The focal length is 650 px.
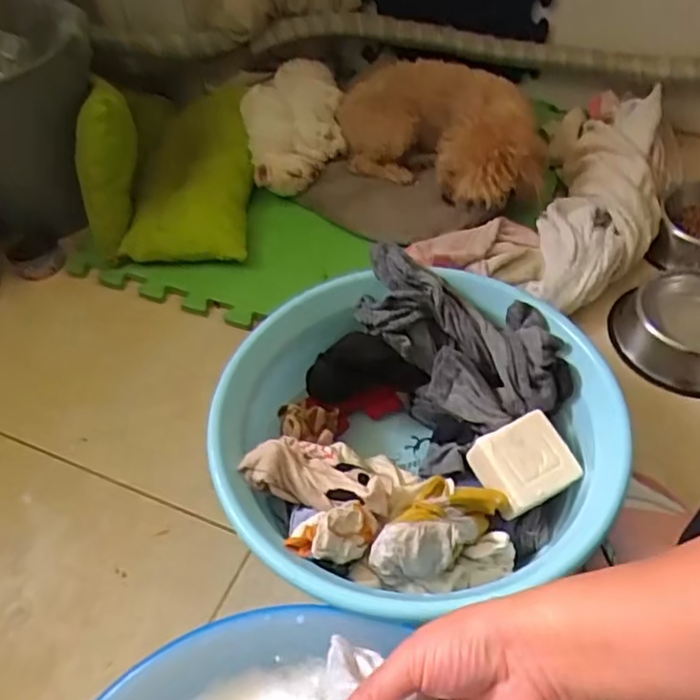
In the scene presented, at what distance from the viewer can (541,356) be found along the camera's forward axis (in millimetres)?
601

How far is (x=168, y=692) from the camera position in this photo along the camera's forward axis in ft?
1.48

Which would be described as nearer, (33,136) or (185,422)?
(185,422)

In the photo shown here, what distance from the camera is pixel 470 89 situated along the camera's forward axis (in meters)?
0.85

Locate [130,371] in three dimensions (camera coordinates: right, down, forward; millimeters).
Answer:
(-262, 26, 778)

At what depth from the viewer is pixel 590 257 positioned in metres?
0.77

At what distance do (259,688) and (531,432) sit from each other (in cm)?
29.9

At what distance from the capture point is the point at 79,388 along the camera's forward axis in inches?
30.17

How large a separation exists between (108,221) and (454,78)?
0.50 metres

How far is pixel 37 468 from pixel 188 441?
160 millimetres

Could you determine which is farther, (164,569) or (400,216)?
(400,216)

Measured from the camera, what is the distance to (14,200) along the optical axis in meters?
0.87

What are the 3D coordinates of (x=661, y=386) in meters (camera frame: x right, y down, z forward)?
(0.346, 0.041, 0.724)

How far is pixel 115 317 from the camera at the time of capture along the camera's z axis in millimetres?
832

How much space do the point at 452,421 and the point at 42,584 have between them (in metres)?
0.42

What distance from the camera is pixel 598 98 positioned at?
105.8 cm

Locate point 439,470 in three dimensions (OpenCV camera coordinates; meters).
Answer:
(0.086, 0.116, 0.627)

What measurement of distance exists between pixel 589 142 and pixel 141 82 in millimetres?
704

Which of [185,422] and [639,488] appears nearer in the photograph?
[639,488]

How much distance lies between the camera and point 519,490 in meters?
0.55

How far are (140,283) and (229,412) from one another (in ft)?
1.15

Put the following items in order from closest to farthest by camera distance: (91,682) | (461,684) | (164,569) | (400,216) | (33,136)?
1. (461,684)
2. (91,682)
3. (164,569)
4. (33,136)
5. (400,216)

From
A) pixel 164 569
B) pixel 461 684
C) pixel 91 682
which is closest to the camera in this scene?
pixel 461 684
